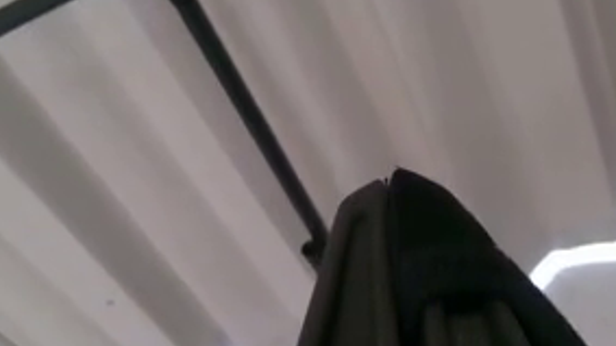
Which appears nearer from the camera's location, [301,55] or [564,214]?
[301,55]

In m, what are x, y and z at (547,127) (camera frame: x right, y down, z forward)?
(0.441, -0.082, 1.303)

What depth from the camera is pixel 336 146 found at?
51.14 inches

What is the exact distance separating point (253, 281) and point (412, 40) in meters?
0.606

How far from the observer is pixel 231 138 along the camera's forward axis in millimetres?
1223

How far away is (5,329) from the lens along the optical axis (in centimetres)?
148.9

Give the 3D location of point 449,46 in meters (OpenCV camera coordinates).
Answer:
(0.234, -0.206, 1.184)

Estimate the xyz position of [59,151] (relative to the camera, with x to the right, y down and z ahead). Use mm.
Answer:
(-421, -35, 1224)

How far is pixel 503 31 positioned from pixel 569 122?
0.792 feet

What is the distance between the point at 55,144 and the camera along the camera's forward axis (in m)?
1.217

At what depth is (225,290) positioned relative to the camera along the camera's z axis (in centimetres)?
148.2

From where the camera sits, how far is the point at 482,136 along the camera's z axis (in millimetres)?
1302

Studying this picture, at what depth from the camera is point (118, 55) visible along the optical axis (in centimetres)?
111.6

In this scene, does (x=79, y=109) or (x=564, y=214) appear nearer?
(x=79, y=109)

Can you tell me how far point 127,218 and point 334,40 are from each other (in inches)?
20.25

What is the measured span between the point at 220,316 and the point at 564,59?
2.857ft

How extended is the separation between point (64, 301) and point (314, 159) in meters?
0.598

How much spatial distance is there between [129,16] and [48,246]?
49.7 cm

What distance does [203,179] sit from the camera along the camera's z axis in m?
1.283

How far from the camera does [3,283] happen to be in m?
1.406
